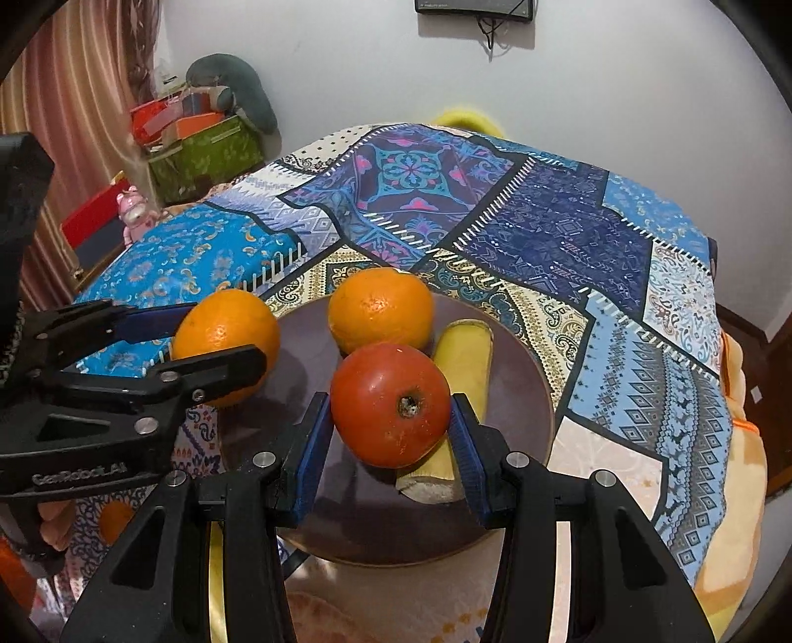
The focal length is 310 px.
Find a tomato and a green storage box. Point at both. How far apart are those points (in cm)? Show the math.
Tomato: at (389, 393), depth ≈ 10.1 cm
Green storage box: at (218, 153), depth ≈ 105.2 cm
Gap in the image plane ≈ 110.1 cm
Depth gap = 105.2 − 10.1 = 95.1 cm
Straight-line distance = √(gap in the image plane² + depth gap²) = √(110.1² + 95.1²) = 145.5 cm
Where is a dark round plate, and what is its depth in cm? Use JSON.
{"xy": [361, 521], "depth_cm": 12.4}
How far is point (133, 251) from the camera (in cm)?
25.3
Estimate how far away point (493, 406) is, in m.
0.167
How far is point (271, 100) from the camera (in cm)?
107.6
